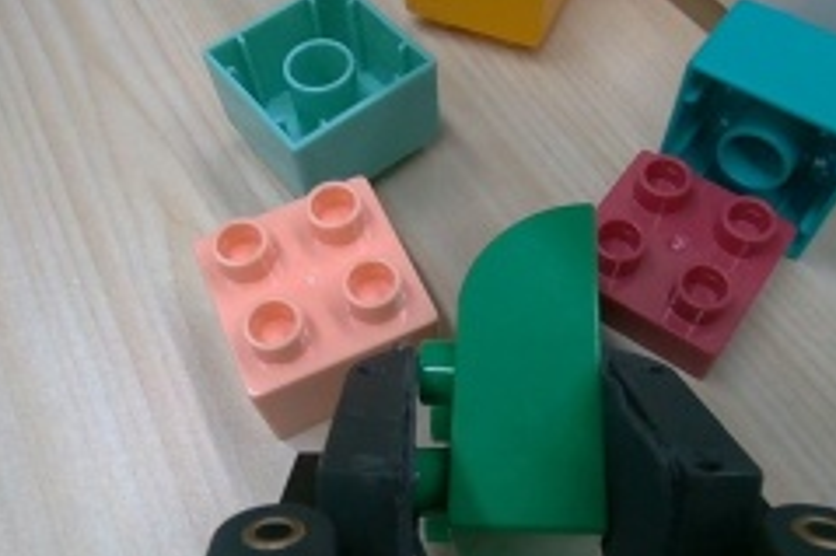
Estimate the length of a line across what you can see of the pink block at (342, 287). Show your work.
Real span ≈ 3.1 cm
Opposite edges: (230, 344), (408, 255)
Apparent span = √((408 - 230)² + (344 - 255)²) = 199 px
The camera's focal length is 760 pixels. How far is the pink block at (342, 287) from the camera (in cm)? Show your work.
Depth = focal length · real span / apparent span = 760 · 3.1 / 199 = 11.8 cm
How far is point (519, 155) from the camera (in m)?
0.155
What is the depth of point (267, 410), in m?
0.119
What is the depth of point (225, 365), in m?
0.137
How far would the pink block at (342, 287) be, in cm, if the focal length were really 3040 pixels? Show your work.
Depth = focal length · real span / apparent span = 3040 · 3.1 / 199 = 47.4 cm
